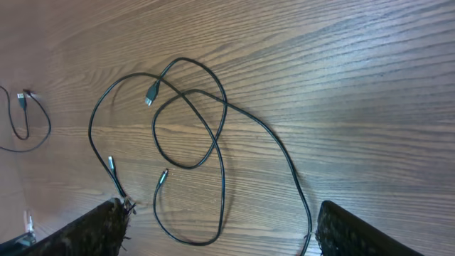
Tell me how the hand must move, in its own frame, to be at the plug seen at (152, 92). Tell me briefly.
It's 0.134m to the left, 0.045m down and 0.332m forward.

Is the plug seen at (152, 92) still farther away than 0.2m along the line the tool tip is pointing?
Yep

